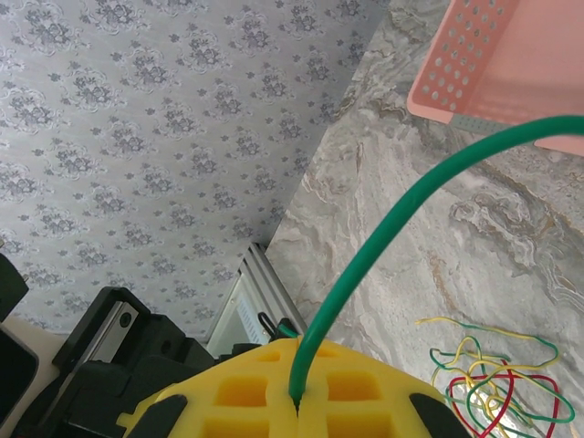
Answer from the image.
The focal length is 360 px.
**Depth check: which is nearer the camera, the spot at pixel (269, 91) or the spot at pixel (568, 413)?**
The spot at pixel (568, 413)

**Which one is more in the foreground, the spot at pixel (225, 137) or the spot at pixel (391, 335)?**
The spot at pixel (391, 335)

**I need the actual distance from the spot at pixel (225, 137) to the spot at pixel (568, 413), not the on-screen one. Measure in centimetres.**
57.3cm

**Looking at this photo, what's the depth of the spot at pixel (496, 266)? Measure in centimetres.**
34.5cm

